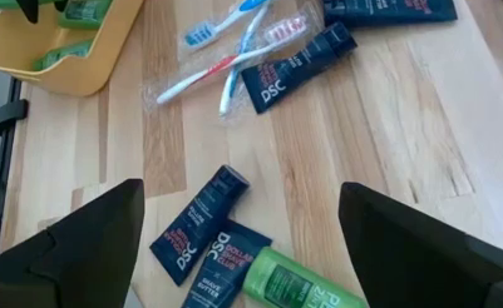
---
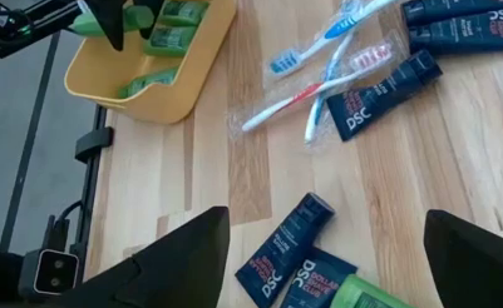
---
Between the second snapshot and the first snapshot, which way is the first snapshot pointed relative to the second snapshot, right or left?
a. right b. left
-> a.
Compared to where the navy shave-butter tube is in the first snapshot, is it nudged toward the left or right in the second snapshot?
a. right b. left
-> a.
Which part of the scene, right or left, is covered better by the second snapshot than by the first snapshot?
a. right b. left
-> b.
